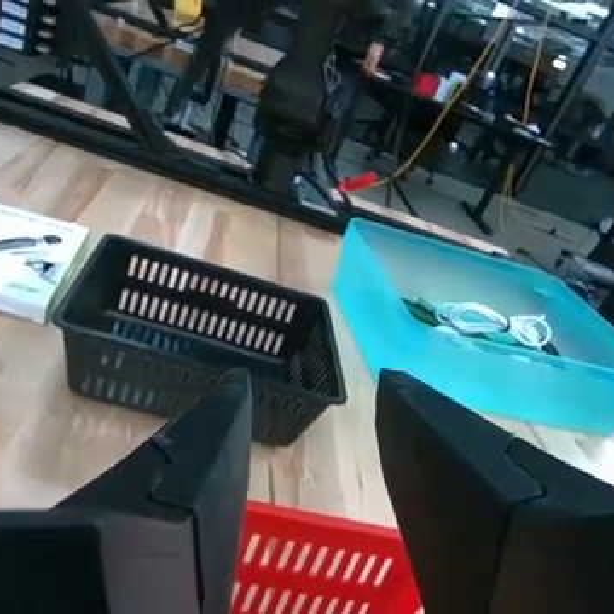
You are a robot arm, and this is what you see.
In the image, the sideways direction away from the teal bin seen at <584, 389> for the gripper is left.
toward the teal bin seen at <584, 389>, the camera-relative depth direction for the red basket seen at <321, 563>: farther
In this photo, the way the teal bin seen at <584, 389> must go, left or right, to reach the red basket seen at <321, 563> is left.
